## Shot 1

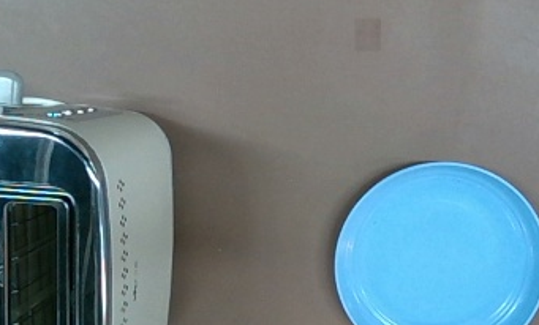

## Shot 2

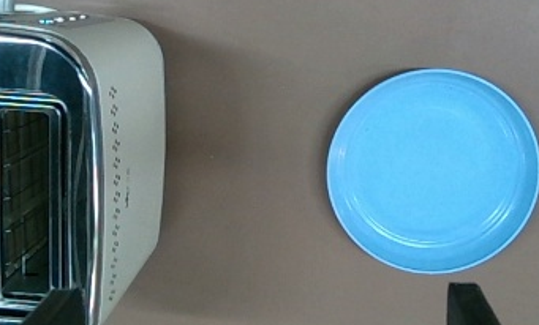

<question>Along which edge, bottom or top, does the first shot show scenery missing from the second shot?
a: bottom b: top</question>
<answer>b: top</answer>
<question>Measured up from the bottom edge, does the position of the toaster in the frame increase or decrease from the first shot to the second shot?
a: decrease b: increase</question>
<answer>b: increase</answer>
